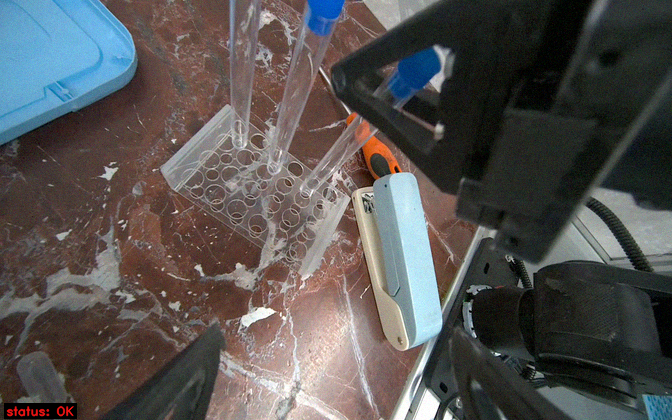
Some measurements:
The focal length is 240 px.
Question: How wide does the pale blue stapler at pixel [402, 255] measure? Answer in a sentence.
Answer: The true width of the pale blue stapler at pixel [402, 255] is 6.4 cm.

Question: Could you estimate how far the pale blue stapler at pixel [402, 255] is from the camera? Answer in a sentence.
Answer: From the look of it, the pale blue stapler at pixel [402, 255] is 20.5 cm from the camera.

